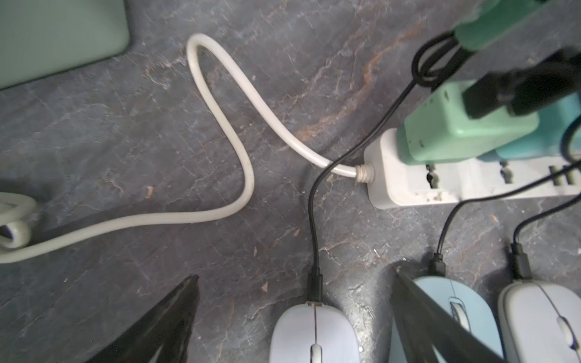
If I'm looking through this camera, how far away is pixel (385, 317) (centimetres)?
The camera is 14.2 centimetres from pixel (385, 317).

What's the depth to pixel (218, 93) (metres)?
0.170 metres, roughly.

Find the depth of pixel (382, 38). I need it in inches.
The camera is 7.2 inches from pixel (382, 38).

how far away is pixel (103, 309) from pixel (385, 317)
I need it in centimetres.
~19.5 centimetres

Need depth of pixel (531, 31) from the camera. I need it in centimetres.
It's about 18.6 centimetres away.

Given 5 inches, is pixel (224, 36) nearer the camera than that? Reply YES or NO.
NO.

